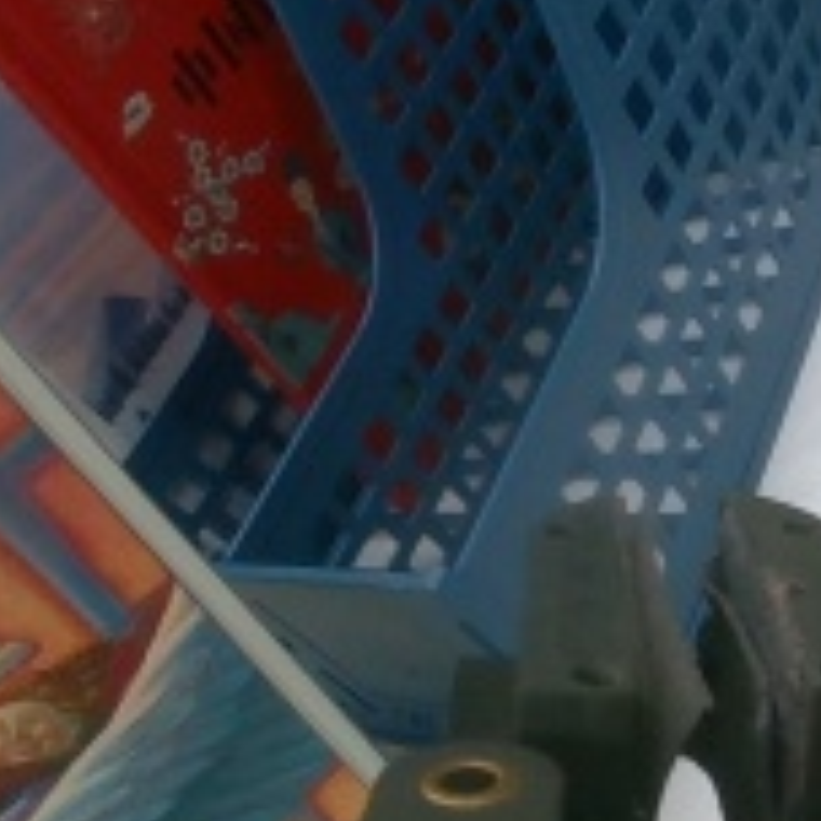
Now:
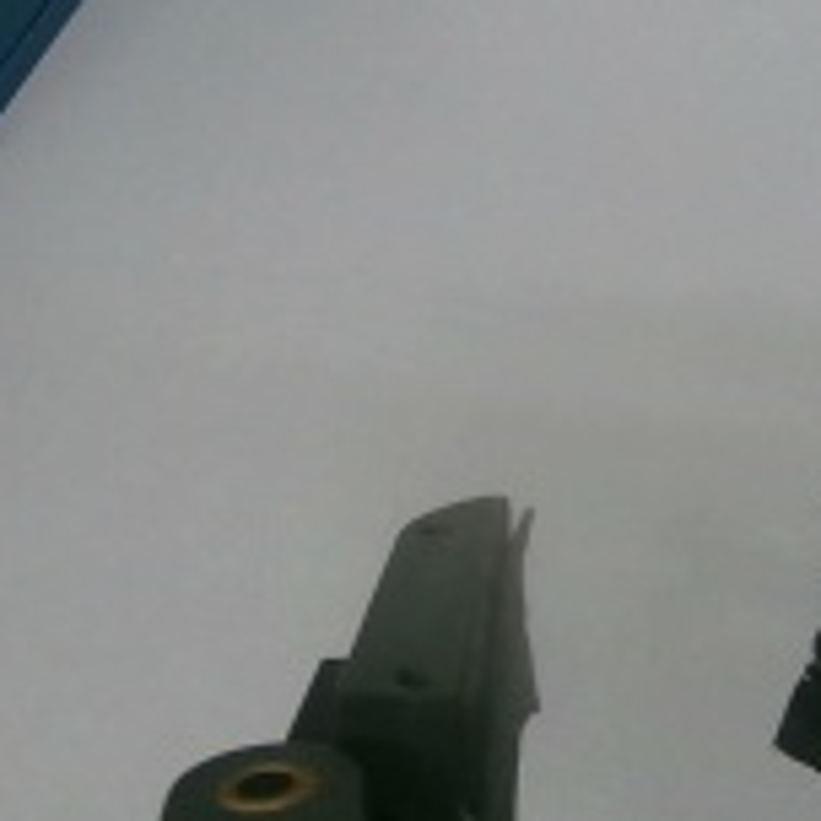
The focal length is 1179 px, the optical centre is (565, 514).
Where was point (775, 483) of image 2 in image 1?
out of view
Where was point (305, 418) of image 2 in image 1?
out of view
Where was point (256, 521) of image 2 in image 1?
out of view
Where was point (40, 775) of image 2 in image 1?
out of view
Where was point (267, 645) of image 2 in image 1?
out of view
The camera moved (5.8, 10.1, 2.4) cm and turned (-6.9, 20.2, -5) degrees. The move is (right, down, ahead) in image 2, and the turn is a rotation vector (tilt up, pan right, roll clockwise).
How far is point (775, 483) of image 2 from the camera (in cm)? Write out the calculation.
Same point in image 1: out of view, so can't triangulate
Depth ≈ 18.9 cm
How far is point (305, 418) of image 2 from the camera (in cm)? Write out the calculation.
Same point in image 1: out of view, so can't triangulate
Depth ≈ 21.5 cm
